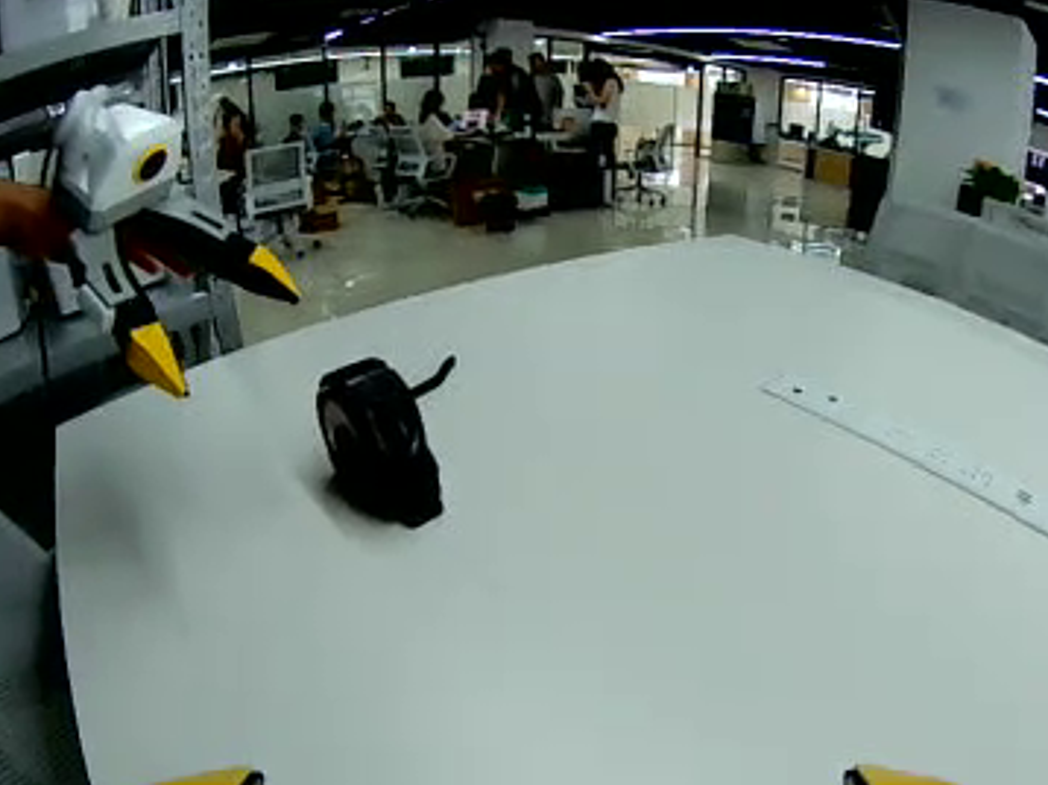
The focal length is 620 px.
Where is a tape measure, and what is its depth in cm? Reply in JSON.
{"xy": [379, 437], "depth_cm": 35.5}
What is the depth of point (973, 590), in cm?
32.5
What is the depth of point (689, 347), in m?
0.62
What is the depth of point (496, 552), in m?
0.36
